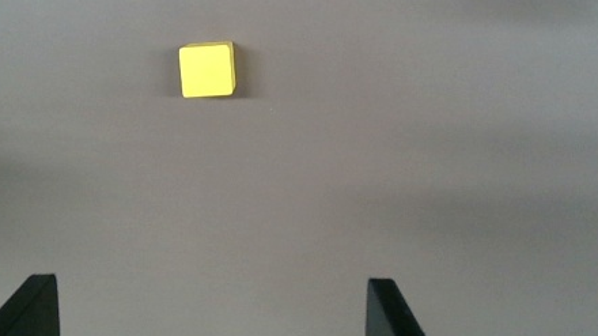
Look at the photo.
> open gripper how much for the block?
Close to 2.2in.
